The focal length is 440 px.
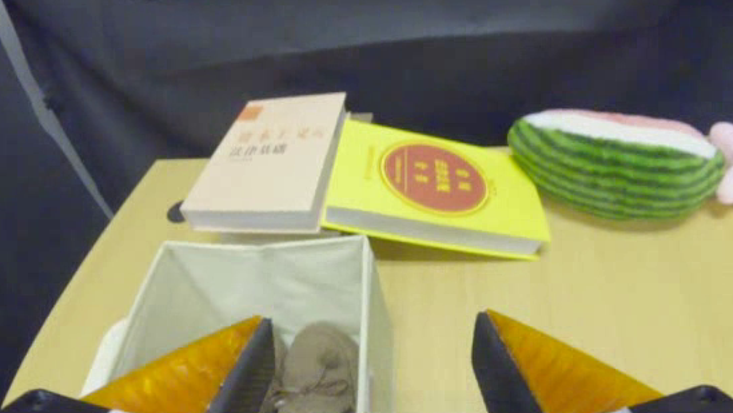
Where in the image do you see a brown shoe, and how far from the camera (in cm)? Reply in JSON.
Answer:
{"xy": [313, 412], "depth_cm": 35.9}

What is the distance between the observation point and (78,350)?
0.466 m

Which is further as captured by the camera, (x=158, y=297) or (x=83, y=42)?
(x=83, y=42)

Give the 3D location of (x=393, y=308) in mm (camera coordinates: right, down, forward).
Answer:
(30, 135, 495)

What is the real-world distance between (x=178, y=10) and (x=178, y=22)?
1.01 inches

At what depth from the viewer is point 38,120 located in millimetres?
736

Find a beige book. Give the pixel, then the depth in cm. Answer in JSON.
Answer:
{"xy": [273, 161], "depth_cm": 54.0}

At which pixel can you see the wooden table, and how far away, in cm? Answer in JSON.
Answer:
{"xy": [680, 305], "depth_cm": 41.2}

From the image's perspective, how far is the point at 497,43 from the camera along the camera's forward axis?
64.4 cm

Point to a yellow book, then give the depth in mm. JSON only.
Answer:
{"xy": [439, 187], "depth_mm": 521}

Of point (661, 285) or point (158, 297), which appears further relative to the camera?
point (661, 285)

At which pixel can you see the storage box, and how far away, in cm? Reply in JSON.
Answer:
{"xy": [253, 285], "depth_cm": 39.1}

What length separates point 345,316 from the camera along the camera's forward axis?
41.8cm

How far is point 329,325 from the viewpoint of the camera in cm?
42.8

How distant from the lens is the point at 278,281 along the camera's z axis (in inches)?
15.05

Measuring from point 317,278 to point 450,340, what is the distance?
6.99 inches

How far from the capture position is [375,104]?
0.740 m

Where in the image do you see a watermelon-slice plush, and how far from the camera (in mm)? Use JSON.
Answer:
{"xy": [613, 165], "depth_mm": 458}

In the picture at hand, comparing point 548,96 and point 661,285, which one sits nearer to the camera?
point 661,285

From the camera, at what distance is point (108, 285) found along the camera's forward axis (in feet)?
1.859

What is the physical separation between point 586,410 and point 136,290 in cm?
60.9

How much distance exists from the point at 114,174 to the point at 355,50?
2.186ft

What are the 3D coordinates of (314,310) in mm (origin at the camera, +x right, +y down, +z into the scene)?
(-50, 117, 414)
